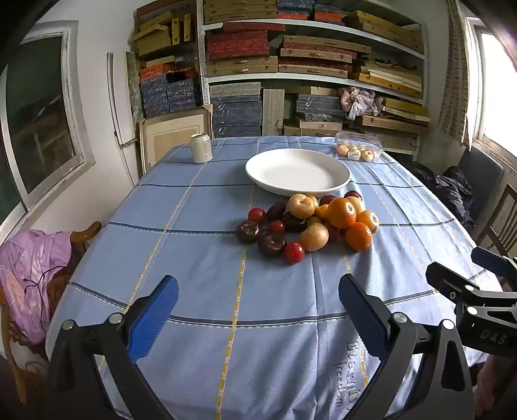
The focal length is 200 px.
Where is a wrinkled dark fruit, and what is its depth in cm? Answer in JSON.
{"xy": [248, 231], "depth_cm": 31.4}
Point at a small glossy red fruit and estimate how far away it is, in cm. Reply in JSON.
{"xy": [293, 253], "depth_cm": 27.3}
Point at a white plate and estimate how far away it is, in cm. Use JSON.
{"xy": [288, 172], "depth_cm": 51.1}
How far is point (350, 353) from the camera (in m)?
0.170
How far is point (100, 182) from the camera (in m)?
1.072
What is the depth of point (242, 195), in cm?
43.6
